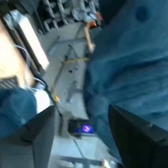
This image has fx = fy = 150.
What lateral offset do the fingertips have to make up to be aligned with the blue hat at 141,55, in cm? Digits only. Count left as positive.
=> -4.9
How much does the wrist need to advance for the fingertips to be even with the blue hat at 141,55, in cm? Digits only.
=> 2.6
